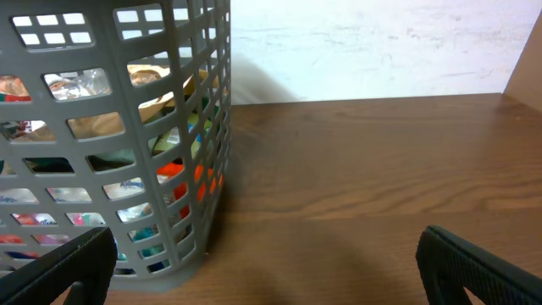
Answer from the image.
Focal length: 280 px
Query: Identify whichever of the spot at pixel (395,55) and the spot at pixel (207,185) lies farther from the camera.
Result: the spot at pixel (395,55)
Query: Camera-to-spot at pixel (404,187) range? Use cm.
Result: 37 centimetres
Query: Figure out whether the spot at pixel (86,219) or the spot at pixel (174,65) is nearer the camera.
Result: the spot at pixel (174,65)
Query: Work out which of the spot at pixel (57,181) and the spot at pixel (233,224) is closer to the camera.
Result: the spot at pixel (57,181)
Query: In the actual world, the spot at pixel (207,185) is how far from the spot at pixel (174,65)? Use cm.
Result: 13 centimetres
